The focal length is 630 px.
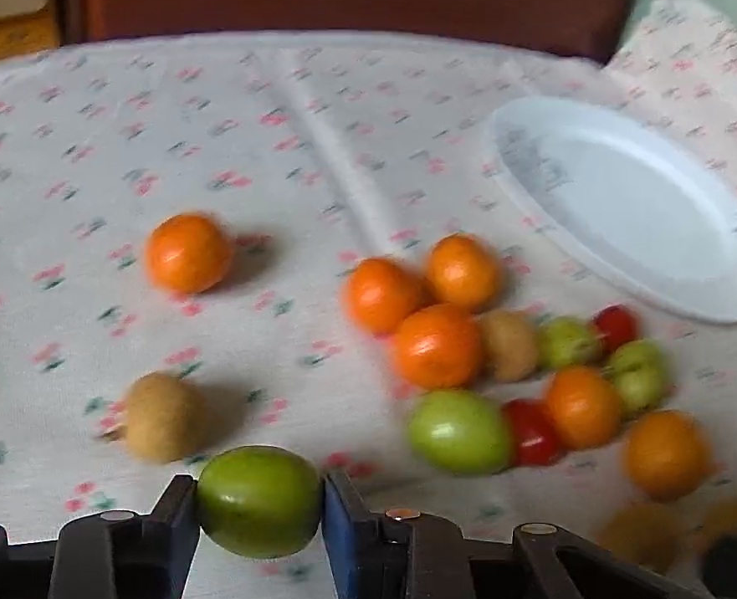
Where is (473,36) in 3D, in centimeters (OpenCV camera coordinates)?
(8.8, -20.6, 45.9)

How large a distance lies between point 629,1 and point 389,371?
449mm

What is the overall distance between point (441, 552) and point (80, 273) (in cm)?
19.0

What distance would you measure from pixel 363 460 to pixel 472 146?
22.4 centimetres

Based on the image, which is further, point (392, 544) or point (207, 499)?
point (207, 499)

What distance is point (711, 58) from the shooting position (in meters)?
0.42

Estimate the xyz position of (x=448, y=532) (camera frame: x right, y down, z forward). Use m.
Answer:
(0.014, 0.037, 0.096)

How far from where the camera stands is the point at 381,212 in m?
0.29

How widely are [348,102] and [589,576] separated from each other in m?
0.32

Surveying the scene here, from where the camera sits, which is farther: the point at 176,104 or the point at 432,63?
the point at 432,63

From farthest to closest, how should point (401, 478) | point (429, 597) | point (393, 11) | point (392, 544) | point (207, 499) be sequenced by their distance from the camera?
point (393, 11) → point (401, 478) → point (207, 499) → point (392, 544) → point (429, 597)

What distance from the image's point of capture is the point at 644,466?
0.20m

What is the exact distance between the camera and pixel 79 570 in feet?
0.25

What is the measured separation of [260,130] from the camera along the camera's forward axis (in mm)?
321

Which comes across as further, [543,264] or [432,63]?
[432,63]

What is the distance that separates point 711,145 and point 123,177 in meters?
0.43

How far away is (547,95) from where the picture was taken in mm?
442

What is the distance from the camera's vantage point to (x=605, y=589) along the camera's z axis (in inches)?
3.24

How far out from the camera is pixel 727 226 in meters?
0.36

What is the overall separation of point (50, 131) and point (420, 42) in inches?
10.78

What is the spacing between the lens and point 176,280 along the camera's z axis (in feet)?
0.71

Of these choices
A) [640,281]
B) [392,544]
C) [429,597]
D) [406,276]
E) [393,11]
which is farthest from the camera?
[393,11]

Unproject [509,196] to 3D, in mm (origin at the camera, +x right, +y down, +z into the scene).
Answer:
(77, -56, 330)
